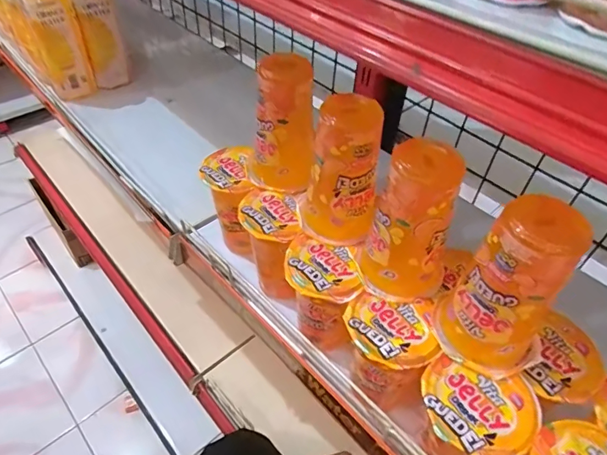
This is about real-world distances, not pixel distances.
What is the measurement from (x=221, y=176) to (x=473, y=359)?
0.884 ft

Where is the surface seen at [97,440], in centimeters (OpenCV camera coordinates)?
(-53.0, 54.8, 109.6)

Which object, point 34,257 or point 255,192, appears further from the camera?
point 34,257

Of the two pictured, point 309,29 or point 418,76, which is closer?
point 418,76

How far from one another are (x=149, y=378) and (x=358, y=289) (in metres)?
0.924

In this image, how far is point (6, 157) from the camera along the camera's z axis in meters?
1.740

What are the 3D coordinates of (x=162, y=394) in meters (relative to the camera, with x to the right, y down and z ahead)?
(-0.348, 0.412, 1.052)

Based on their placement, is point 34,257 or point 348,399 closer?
point 348,399

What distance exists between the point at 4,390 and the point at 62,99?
2.985ft

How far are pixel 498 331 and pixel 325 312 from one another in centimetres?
13.5

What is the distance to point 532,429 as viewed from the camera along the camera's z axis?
25.9cm

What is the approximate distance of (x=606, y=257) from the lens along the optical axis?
49.2cm

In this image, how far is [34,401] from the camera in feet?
3.727

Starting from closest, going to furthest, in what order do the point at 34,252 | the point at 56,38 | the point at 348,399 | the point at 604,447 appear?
the point at 604,447 < the point at 348,399 < the point at 56,38 < the point at 34,252

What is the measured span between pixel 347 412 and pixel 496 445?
0.147 m

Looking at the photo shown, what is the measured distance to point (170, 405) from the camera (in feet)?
3.418

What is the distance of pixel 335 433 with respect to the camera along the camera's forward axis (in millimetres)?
705

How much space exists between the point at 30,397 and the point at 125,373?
0.949 feet

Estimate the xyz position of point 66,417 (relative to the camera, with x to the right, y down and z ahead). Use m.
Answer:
(-0.609, 0.489, 1.098)

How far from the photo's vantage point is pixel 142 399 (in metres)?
1.059

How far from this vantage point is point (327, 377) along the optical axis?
0.384m

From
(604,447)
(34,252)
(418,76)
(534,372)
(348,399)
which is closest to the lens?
(418,76)

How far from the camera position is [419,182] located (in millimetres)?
258
